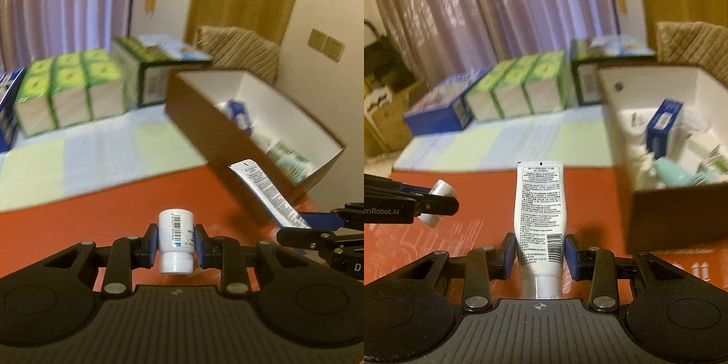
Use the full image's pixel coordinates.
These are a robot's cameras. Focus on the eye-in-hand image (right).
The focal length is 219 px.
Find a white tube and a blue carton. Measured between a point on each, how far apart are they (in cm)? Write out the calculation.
White tube: pixel (539, 213), depth ≈ 15.8 cm
Blue carton: pixel (662, 128), depth ≈ 28.3 cm
Offset across the image ≈ 21.3 cm
Depth offset = 28.3 − 15.8 = 12.5 cm
Total distance = √(offset across the image² + depth offset²) = √(21.3² + 12.5²) = 24.7 cm
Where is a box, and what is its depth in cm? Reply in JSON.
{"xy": [701, 213], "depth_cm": 17.0}
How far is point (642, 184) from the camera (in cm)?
27.5
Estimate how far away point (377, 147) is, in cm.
129.4
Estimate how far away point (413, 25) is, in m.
1.217
